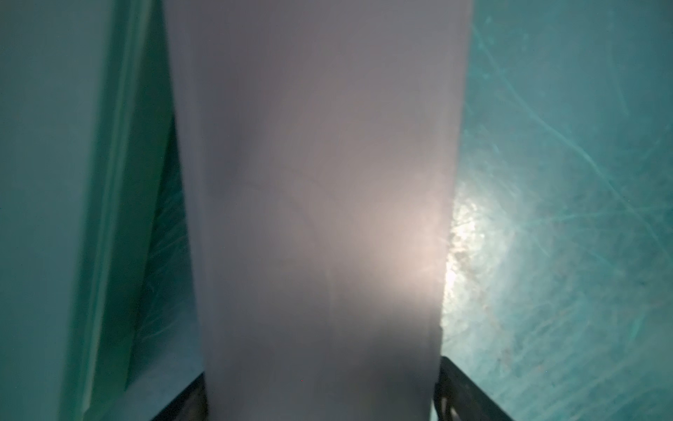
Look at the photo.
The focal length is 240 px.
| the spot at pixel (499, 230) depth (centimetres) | 8.9 |
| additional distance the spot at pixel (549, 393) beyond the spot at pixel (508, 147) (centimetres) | 2.0 |
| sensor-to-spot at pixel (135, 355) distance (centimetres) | 9.1 |
